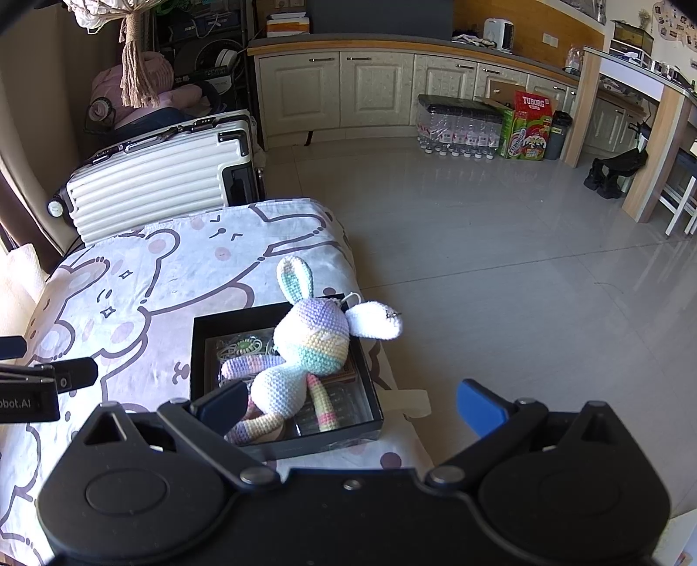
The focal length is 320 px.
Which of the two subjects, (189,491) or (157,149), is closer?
(189,491)

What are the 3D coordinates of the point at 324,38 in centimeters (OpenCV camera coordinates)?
(-12.5, -109.3, 101.3)

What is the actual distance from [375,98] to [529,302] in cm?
114.1

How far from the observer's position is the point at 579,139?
1.295 m

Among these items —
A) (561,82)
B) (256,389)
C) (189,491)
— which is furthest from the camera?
(561,82)

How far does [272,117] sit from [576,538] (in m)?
1.538

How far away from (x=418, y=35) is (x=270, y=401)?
170.6 cm

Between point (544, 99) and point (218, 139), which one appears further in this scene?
point (544, 99)

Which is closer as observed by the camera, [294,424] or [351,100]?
[294,424]

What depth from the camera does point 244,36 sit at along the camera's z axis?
3.189 ft

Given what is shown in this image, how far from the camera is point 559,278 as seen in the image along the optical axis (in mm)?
780

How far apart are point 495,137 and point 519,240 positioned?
0.687 meters

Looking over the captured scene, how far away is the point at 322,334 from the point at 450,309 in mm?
444

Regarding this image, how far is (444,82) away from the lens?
1.258m

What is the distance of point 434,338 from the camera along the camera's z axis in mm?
647

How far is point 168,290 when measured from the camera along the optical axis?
498mm

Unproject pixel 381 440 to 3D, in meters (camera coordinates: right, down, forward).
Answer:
(0.030, 0.158, 0.349)

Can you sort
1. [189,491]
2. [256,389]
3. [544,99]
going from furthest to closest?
[544,99]
[256,389]
[189,491]

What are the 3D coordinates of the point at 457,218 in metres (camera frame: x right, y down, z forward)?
(0.321, -0.263, 0.958)

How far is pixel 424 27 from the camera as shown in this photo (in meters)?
1.148

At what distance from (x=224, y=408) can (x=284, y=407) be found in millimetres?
227

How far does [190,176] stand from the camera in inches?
23.27

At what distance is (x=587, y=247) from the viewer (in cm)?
89.6
